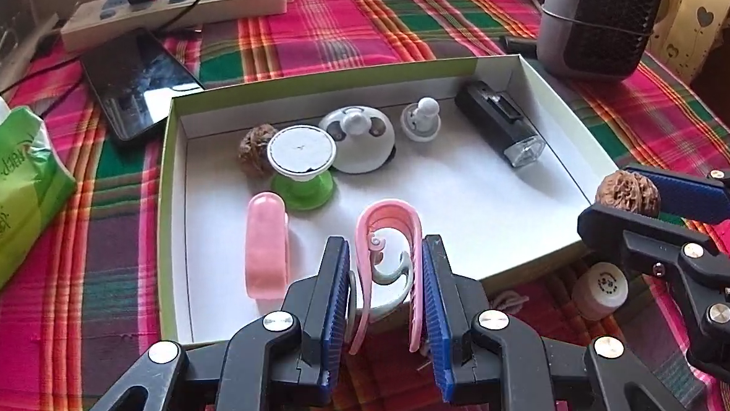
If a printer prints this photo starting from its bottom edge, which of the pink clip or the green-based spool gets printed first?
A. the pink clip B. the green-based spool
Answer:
A. the pink clip
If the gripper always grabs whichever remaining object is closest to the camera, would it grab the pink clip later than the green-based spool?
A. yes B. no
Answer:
B. no
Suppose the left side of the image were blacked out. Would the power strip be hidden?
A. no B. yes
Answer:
B. yes
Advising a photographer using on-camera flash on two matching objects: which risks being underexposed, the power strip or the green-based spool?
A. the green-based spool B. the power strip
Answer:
B. the power strip
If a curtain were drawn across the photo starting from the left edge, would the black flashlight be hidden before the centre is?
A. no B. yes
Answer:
A. no
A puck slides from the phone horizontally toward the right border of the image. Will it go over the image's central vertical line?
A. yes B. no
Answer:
A. yes
